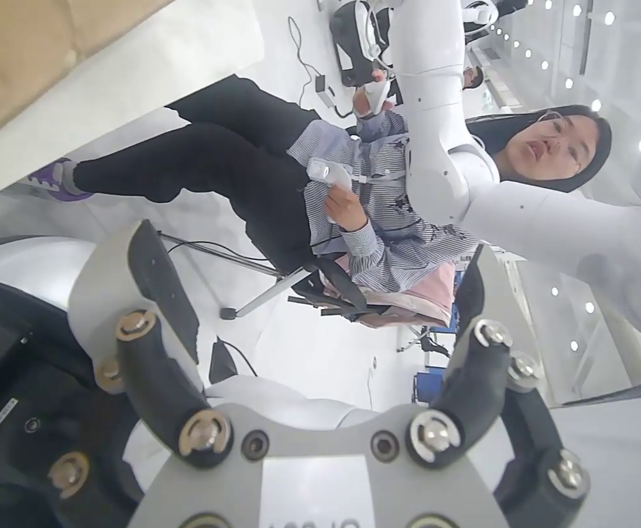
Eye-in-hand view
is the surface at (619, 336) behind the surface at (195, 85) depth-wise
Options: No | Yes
Yes

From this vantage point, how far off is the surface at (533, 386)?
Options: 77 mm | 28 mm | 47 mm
77 mm

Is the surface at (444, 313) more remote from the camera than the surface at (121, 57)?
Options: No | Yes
Yes

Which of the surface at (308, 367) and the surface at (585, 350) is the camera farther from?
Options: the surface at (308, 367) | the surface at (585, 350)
the surface at (585, 350)

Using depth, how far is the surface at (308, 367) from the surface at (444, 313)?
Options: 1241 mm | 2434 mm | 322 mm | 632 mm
1241 mm

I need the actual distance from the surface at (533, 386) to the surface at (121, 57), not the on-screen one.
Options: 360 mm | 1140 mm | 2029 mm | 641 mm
360 mm

